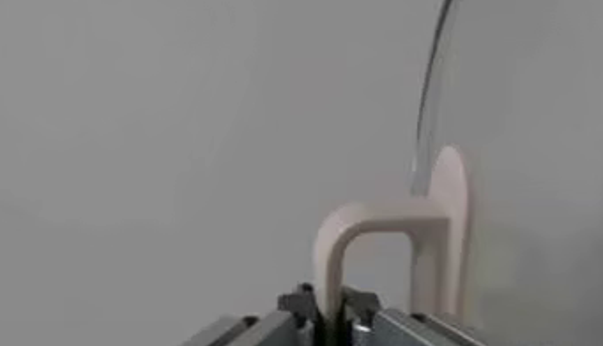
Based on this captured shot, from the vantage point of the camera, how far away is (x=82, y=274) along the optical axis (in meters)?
0.696

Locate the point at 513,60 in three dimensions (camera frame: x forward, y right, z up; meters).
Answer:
(0.580, 0.212, 0.112)

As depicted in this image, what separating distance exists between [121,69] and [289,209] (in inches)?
9.16

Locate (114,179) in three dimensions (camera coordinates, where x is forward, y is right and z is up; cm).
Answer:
(64.6, -21.0, -0.7)

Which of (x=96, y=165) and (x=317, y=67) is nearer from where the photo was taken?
(x=317, y=67)

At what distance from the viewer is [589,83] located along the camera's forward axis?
574 mm

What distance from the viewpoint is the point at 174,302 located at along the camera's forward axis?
0.704 metres

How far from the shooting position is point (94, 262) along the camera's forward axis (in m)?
0.688

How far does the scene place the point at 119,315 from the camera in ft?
2.345

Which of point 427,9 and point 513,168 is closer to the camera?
point 427,9

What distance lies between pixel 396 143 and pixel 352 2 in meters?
0.152

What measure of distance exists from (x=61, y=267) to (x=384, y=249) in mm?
385

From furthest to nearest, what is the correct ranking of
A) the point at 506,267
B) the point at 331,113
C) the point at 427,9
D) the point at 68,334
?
the point at 68,334
the point at 506,267
the point at 331,113
the point at 427,9

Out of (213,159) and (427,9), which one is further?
(213,159)

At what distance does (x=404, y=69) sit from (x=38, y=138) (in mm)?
401

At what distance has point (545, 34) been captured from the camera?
0.565 meters

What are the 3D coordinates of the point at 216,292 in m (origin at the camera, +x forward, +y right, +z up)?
(0.696, -0.102, -0.142)

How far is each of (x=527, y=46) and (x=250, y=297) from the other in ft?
1.359

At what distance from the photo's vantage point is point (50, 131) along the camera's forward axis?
62.8 centimetres

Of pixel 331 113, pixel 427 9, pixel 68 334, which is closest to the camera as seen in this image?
pixel 427 9

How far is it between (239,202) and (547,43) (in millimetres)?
358

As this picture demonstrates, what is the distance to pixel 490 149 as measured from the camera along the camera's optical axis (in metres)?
0.612

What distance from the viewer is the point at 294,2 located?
1.839 ft
